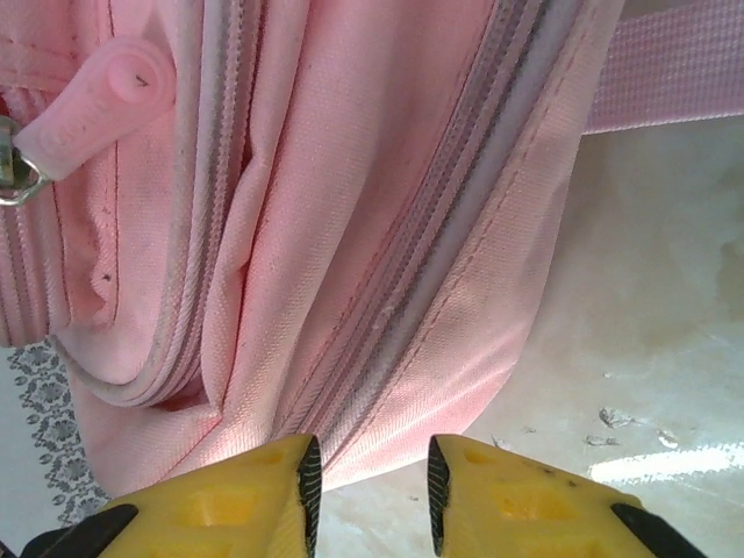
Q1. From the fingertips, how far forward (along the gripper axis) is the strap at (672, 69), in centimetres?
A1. Around 5.2 centimetres to go.

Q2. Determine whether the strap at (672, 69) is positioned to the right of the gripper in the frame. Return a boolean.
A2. true

